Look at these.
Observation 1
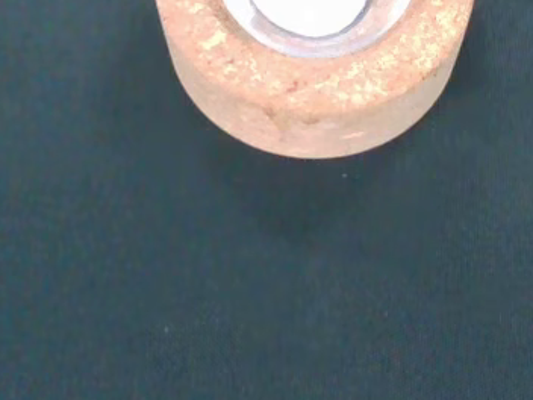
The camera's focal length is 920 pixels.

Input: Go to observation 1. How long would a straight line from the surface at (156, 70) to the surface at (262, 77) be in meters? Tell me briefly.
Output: They're about 0.043 metres apart.
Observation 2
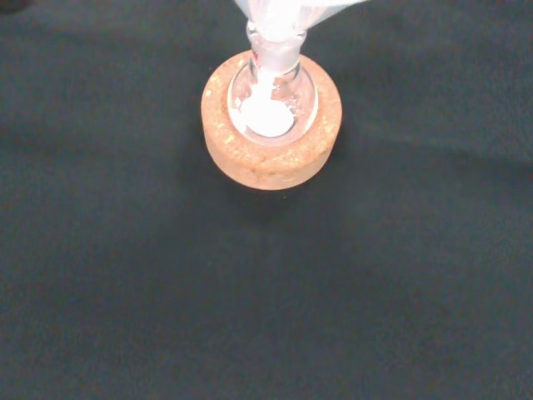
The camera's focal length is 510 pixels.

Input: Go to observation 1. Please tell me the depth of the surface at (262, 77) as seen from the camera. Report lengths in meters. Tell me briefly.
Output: The surface at (262, 77) sits about 0.214 metres away.
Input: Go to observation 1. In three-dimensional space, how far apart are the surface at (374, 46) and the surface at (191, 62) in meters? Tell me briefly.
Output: 0.043 metres or so.
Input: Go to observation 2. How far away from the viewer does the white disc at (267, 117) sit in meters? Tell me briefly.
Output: Close to 0.270 metres.
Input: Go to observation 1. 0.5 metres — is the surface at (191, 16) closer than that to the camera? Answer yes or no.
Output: Yes.
